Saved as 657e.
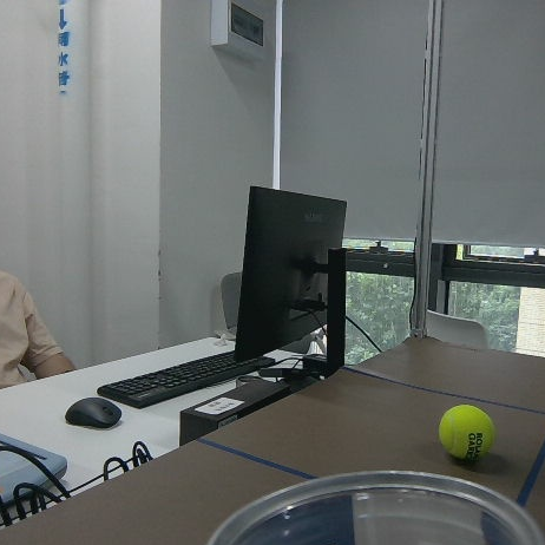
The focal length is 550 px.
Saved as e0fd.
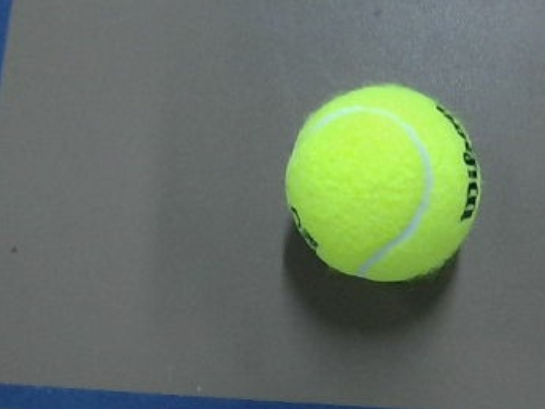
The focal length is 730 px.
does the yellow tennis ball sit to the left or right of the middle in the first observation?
Right
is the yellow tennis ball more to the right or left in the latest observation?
Right
